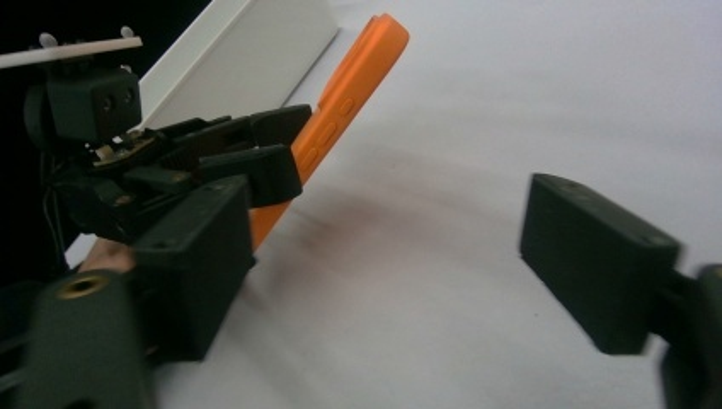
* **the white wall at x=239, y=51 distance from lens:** 34.2 centimeters
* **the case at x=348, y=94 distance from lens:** 15.0 centimeters
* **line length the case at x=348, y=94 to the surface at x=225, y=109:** 23.7 centimeters
